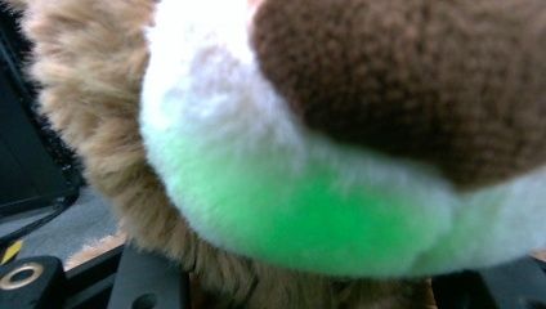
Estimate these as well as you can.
[request] Where along the depth axis is the spot at pixel (x=57, y=207), counting from the camera?
[reply] 4.8 feet
[request] Work out how far the spot at pixel (x=48, y=189) is from the camera's viewpoint.
[reply] 4.8 feet
[request] If you stretched a string from the spot at pixel (x=48, y=189) straight to the spot at pixel (x=94, y=236), how long would it be?
[reply] 1.3 feet
[request] Looking from the camera, how much further away is the spot at pixel (x=62, y=206) than the spot at pixel (x=23, y=101)?
[reply] 0.7 feet
[request] Estimate how far from the lens the spot at pixel (x=94, y=236) is.
[reply] 4.3 feet
[request] depth of the spot at pixel (x=39, y=189)
[reply] 4.7 feet
[request] Straight-line distance, the spot at pixel (x=62, y=206) to the spot at pixel (x=27, y=111)?
[reply] 1.7 feet
